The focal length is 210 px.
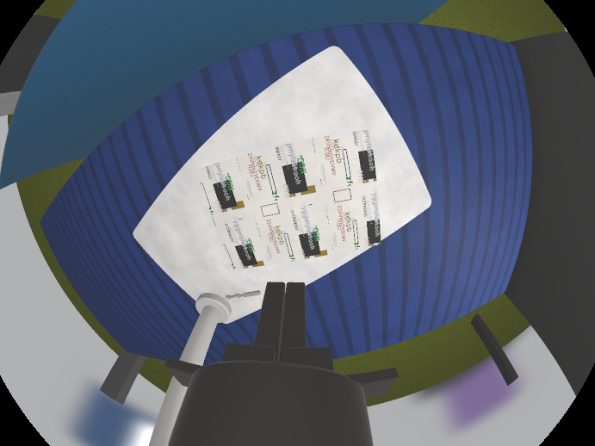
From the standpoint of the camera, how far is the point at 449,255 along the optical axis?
0.388 metres

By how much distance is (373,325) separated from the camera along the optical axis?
0.477 meters

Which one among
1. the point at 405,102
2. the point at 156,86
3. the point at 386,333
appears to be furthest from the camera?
the point at 156,86

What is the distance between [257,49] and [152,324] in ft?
2.635

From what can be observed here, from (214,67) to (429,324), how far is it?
0.813m

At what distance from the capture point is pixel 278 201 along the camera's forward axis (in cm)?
34.3

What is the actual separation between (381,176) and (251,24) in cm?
58.6

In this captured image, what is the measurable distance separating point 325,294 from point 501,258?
552 millimetres

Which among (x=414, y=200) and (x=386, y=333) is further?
(x=386, y=333)

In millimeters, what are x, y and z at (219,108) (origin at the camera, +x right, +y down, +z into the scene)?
(-126, -185, 281)

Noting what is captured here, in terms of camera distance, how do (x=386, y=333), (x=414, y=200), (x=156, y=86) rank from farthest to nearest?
(x=156, y=86)
(x=386, y=333)
(x=414, y=200)

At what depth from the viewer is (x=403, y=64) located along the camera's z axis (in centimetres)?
24.1

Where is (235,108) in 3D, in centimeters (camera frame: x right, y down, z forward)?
(-9.7, -18.1, 28.2)

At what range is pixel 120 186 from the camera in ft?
1.092

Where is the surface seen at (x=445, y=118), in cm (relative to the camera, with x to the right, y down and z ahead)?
(26.8, -18.7, 27.3)

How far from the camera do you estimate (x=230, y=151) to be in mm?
309

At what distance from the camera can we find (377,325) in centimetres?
47.9

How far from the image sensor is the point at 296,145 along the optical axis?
1.000 feet

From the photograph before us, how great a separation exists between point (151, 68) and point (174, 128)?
41.9cm

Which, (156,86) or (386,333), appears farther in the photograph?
(156,86)

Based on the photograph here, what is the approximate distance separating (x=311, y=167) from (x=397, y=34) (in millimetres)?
293

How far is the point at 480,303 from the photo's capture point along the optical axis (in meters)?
0.472
